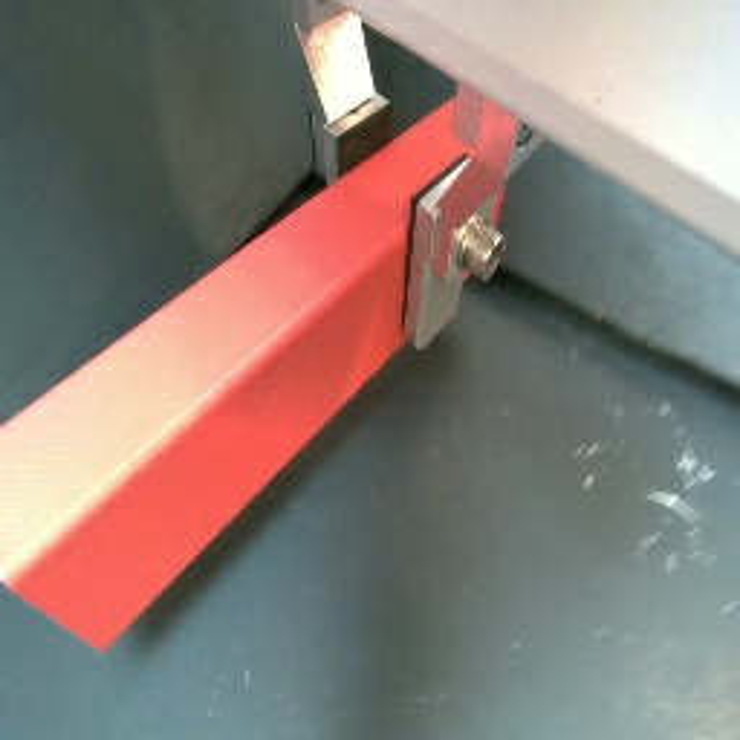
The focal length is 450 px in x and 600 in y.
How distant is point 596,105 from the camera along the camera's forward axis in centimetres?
6.1

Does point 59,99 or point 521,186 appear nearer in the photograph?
point 59,99

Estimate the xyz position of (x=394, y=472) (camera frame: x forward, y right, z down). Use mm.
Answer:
(150, 11, 25)

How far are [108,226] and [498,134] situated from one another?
0.439 feet

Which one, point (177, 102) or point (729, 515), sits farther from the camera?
point (177, 102)

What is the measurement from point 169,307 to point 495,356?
117 mm

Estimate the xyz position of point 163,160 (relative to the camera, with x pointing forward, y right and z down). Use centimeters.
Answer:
(17.4, -7.7, -6.2)

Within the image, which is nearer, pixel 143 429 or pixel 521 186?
pixel 143 429

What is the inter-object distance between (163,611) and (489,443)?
0.109 m

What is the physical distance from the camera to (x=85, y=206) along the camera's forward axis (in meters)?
0.156

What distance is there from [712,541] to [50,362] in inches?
8.44

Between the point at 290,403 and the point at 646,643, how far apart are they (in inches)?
4.33

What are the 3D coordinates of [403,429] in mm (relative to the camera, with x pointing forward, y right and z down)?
(158, 15, 15)

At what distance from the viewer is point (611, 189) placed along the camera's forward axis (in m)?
0.168

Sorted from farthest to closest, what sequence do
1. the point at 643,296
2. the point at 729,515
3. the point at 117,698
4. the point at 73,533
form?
the point at 643,296 → the point at 729,515 → the point at 117,698 → the point at 73,533

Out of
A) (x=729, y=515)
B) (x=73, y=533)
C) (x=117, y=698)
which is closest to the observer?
(x=73, y=533)

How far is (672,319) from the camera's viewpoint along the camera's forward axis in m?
0.160

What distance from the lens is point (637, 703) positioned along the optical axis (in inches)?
4.58

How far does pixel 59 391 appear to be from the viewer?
102 millimetres

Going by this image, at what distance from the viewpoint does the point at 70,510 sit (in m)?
0.091

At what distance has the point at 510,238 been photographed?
182mm

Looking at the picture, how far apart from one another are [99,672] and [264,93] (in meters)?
0.178

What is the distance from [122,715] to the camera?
11.6cm
